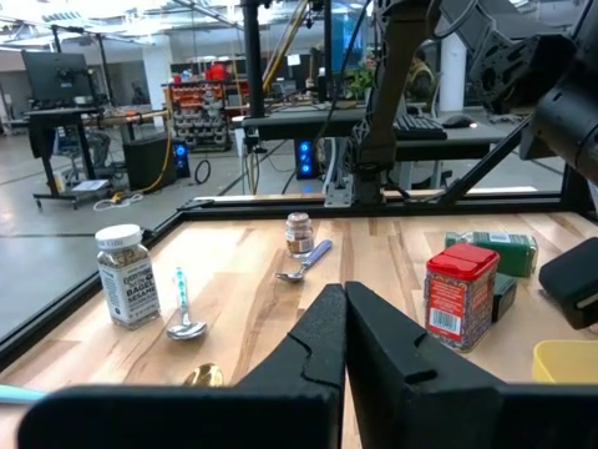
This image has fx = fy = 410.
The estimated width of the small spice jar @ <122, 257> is 5.2 cm.
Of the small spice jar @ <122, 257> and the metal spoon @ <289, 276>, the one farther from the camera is the metal spoon.
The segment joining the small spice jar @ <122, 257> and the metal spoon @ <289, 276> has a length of 20.0 cm.
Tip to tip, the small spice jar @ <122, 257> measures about 11.4 cm.
